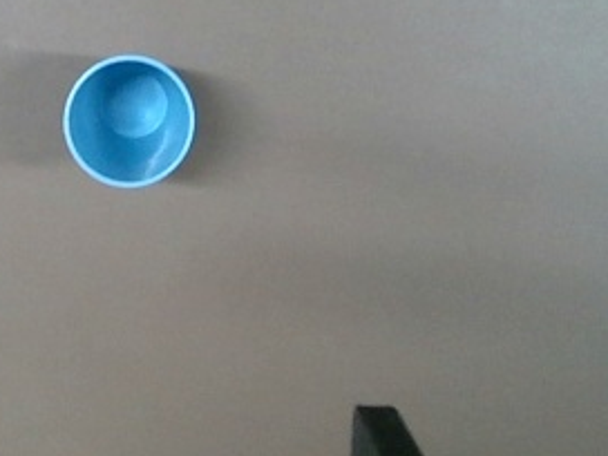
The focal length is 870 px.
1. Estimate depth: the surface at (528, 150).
0.664 meters
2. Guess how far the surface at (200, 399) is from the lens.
0.666 meters
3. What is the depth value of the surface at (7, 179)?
0.600 meters
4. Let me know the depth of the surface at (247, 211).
0.637 meters
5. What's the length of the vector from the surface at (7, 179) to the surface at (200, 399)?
0.218 meters
